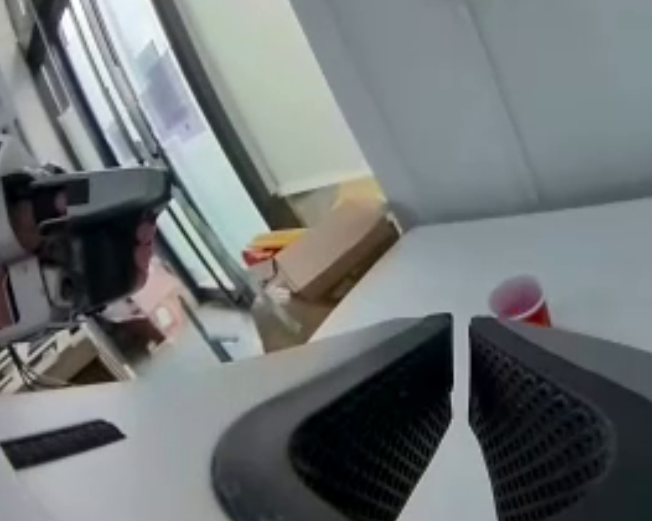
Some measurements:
the cup @ [521, 301] camera depth: 408 millimeters
farther item, the point at [169, 26] vs the point at [140, 184]: The point at [169, 26]
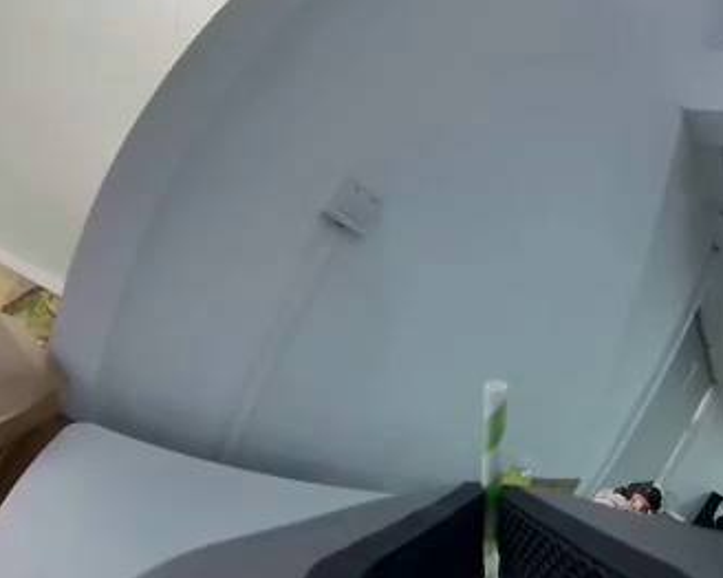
the point at [671, 281] camera depth: 1126 millimeters
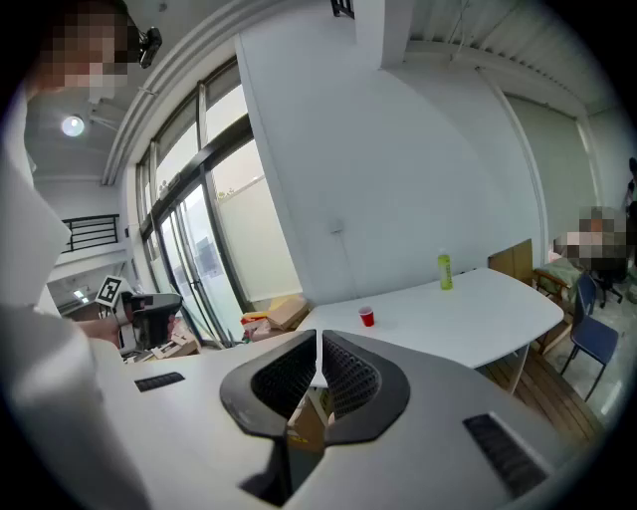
the red cup @ [366, 315] camera depth: 599 millimeters
